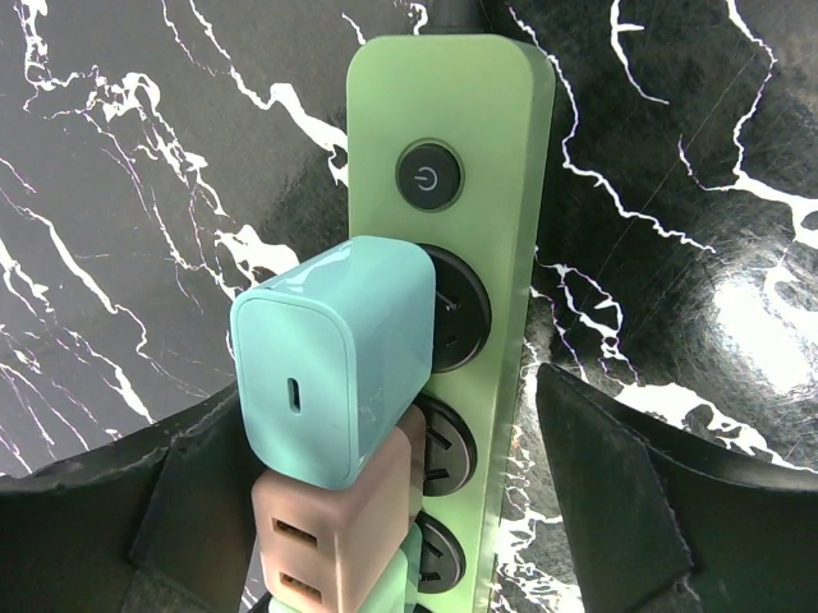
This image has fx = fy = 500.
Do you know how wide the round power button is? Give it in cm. I'd estimate 1.5 centimetres.
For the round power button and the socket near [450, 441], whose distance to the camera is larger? The socket, it's more distant.
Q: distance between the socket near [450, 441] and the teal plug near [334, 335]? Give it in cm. Roughly 7.0 centimetres.
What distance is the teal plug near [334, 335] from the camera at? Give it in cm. Somewhere near 8.9 centimetres.
